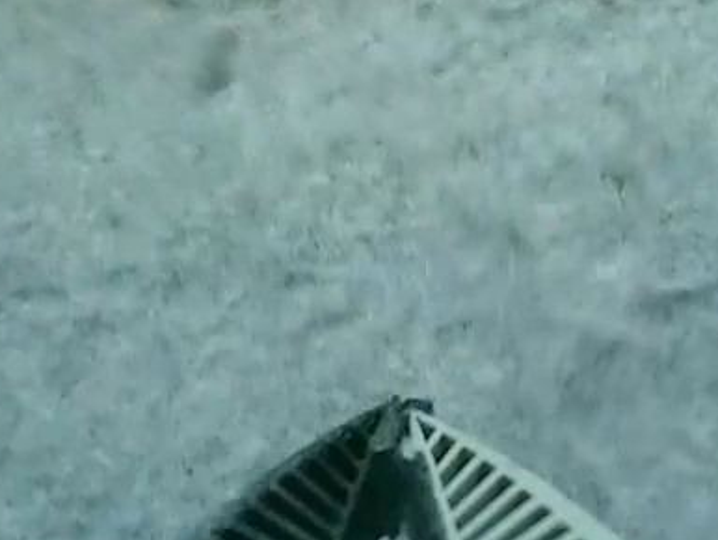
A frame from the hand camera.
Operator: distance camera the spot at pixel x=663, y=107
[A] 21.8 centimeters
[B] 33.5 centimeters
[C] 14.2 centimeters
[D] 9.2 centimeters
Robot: A
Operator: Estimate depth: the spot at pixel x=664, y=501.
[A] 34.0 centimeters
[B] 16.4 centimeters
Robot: B
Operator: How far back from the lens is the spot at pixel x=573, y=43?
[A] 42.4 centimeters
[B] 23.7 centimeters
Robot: B
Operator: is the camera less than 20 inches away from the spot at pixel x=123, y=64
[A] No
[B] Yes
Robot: B
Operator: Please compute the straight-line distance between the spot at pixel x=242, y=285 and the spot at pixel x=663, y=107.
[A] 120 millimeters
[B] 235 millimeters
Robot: A
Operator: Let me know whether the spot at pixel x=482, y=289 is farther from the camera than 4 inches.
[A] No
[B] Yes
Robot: B
